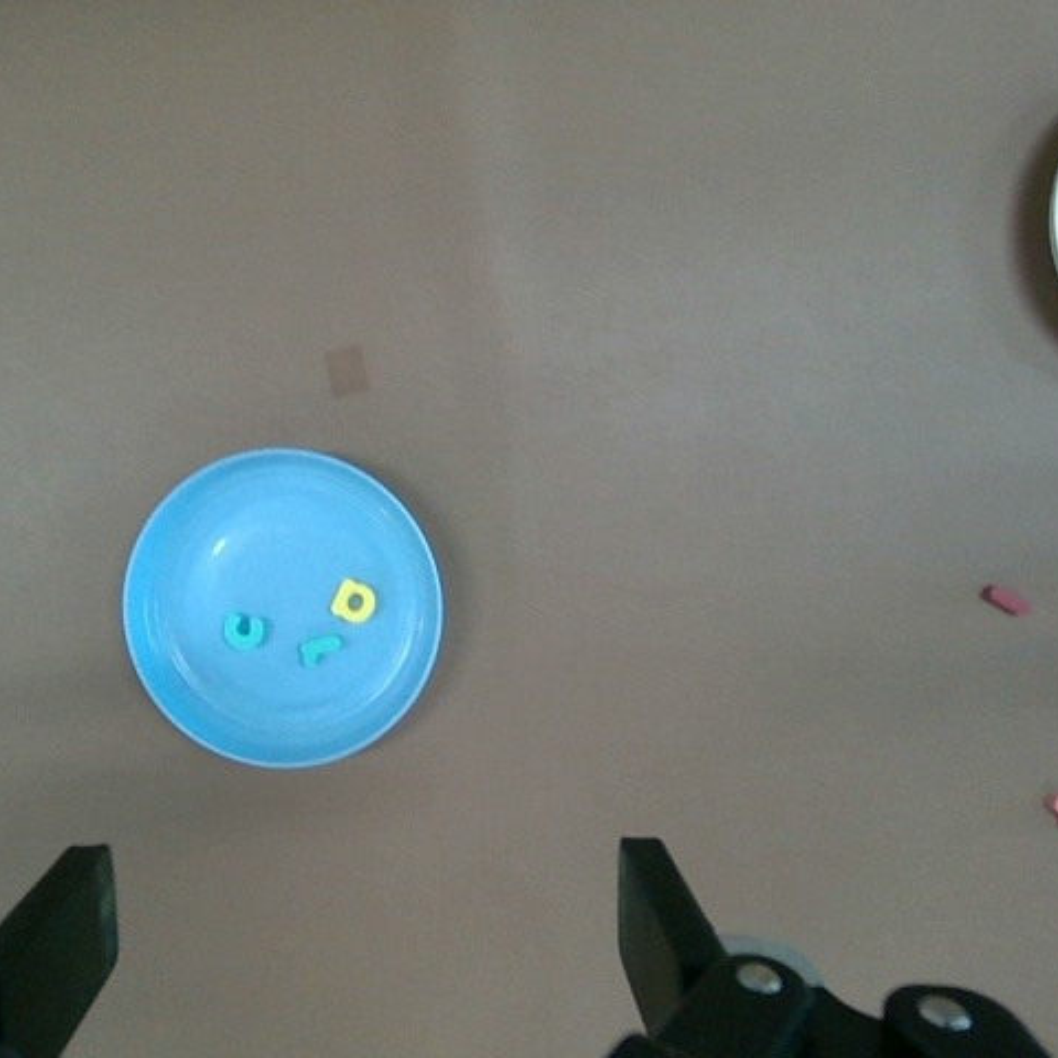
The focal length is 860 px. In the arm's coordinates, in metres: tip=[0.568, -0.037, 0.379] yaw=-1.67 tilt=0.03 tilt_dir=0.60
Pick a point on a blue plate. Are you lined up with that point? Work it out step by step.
Blue plate: pixel (283, 671)
Going straight down, the gripper lands at: (422, 598)
Gap right in the picture ≈ -0.090 m
Gap up in the picture ≈ -0.046 m
Picture right, in the arm's axes = (cos(yaw), sin(yaw)) = (cos(-1.67), sin(-1.67)) = (-0.099, -0.995)
Picture up, in the arm's axes = (-sin(yaw), cos(yaw)) = (0.995, -0.099)
Move = gap right * picture right + gap up * picture up = -0.090 * (-0.099, -0.995) + (-0.046) * (0.995, -0.099) = (-0.037, 0.094) m
Target = tip + move = (0.568, -0.037) + (-0.037, 0.094) = (0.531, 0.057) m
Length of the move = sqrt((-0.037)^2 + 0.094^2) = 0.101 m
Lined up (within 0.02 m)? 0.101 >= 0.02, so no
